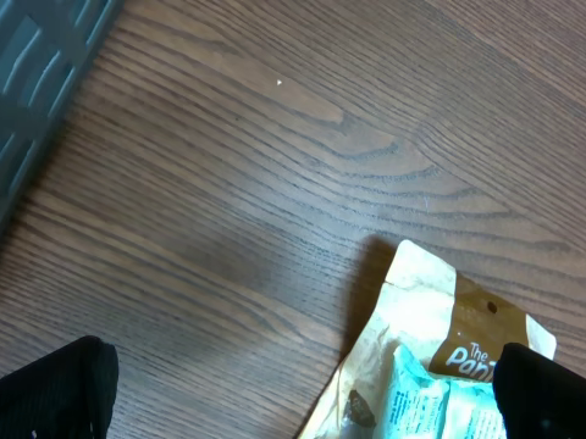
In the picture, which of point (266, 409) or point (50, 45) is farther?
point (266, 409)

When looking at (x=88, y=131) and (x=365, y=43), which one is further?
(x=365, y=43)

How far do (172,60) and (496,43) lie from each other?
20.9cm

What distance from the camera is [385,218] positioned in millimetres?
251

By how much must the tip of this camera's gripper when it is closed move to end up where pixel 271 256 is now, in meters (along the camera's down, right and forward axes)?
(-0.011, -0.014, 0.145)

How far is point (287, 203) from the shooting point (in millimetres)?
241

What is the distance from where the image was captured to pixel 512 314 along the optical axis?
25.0cm

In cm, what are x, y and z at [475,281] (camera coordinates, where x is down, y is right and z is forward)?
(4.1, 12.3, 26.3)

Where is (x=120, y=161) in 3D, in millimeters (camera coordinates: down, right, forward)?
(-33, -97, 224)

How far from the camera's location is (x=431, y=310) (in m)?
0.219

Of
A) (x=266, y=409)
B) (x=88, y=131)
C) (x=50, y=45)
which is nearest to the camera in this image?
(x=50, y=45)

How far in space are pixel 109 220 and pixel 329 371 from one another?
0.160 m

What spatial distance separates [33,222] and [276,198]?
0.442 feet

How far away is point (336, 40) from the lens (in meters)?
0.243

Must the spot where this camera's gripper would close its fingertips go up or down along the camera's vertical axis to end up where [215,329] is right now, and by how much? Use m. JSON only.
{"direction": "down", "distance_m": 0.032}

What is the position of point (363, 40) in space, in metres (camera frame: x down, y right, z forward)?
(-0.111, 0.044, 0.245)

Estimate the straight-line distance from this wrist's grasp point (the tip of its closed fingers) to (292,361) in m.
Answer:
0.158

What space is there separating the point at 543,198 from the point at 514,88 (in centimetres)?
7.8

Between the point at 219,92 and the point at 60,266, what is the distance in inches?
5.22

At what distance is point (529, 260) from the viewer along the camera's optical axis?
269mm

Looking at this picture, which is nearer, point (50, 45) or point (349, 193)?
point (50, 45)

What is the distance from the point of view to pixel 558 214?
272 millimetres

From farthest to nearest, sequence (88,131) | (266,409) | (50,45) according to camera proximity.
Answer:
(266,409) → (88,131) → (50,45)

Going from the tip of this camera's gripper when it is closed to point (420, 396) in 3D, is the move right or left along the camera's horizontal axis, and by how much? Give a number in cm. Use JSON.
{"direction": "right", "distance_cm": 6.7}

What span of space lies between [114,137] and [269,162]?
88 mm

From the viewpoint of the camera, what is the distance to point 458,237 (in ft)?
0.852

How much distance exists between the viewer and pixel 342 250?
0.247m
